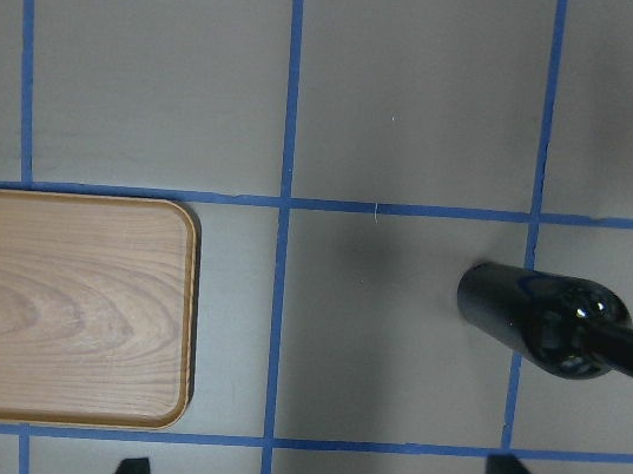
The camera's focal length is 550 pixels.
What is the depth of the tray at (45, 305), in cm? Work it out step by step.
Real size ≈ 22.2 cm
Edge pixels: (34, 421), (46, 193)
Apparent size = sqrt((46 - 34)^2 + (421 - 193)^2) = 228 px
Distance from the camera = focal length * real size / apparent size = 550 * 22.2 / 228 = 53.6 cm
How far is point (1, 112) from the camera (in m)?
0.501
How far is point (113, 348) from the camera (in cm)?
52.9
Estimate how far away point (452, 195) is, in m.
0.522
